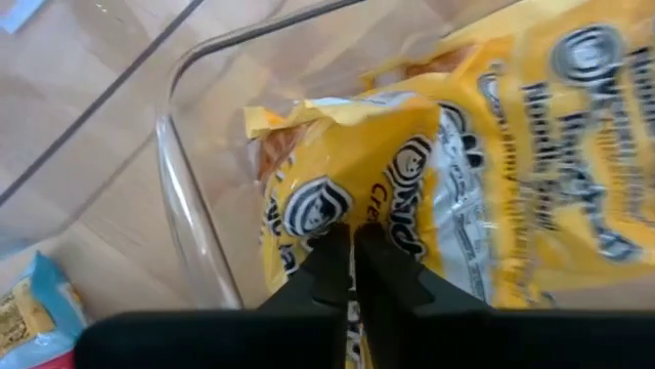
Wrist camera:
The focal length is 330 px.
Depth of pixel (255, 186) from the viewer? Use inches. 7.8 inches
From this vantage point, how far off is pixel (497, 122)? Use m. 0.122 metres
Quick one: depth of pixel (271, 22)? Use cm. 18.8 centimetres
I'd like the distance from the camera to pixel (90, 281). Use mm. 201 millimetres
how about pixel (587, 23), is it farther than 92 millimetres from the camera yes
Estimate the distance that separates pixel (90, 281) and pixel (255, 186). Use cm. 11.7 centimetres
